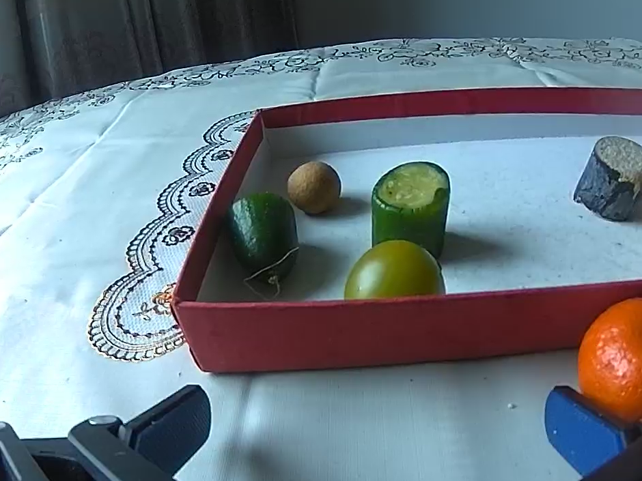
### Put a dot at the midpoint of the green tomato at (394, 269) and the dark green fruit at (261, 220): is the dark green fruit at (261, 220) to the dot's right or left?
Left

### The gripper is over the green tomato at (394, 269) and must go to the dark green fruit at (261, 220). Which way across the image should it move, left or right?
Left

